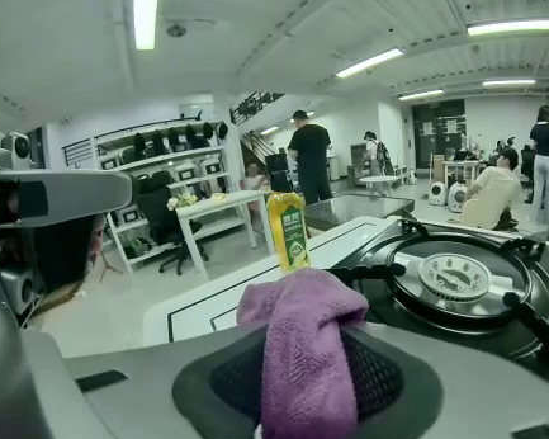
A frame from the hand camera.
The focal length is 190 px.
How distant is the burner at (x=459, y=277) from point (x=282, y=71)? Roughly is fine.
I'd say 15 ft.

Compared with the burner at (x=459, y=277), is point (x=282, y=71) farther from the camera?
yes

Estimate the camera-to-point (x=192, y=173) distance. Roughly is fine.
Roughly 9 ft from the viewpoint.

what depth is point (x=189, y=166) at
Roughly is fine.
About 9 ft.

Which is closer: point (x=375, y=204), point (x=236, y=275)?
point (x=236, y=275)

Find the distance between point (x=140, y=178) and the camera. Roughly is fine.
It's 9 ft away.

